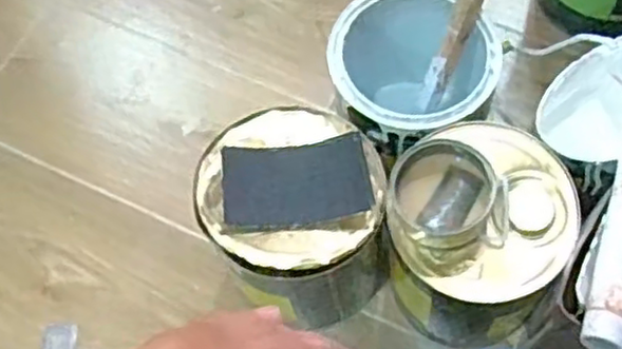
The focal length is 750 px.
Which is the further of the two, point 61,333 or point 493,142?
point 61,333

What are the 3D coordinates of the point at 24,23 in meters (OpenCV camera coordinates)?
(-0.372, -0.199, 1.019)

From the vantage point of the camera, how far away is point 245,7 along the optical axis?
0.993 m

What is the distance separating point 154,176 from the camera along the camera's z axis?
0.912 m

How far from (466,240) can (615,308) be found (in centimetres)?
14.2

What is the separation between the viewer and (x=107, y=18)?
100.7 centimetres

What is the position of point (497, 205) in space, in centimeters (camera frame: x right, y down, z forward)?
(16.2, 2.7, 64.0)

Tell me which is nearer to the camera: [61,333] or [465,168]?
[465,168]

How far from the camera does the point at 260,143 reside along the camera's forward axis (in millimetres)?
683

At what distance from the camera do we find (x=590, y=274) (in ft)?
1.840

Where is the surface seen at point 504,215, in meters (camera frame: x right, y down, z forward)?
(0.165, 0.035, 0.632)

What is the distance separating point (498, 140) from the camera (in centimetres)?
66.9

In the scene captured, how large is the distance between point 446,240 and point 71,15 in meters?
0.633

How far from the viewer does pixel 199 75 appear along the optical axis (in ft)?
3.142

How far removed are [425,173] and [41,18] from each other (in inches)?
24.48

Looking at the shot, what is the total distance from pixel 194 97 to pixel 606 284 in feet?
1.883

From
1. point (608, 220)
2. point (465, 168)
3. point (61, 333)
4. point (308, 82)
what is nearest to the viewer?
point (608, 220)

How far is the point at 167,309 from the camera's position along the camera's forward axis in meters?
0.857

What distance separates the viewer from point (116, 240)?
89.0 centimetres

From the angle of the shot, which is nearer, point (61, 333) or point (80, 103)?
point (61, 333)

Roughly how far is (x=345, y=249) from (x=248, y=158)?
11.4 centimetres

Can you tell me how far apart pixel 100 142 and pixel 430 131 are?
44.7 centimetres

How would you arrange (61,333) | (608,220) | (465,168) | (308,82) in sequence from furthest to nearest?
(308,82), (61,333), (465,168), (608,220)
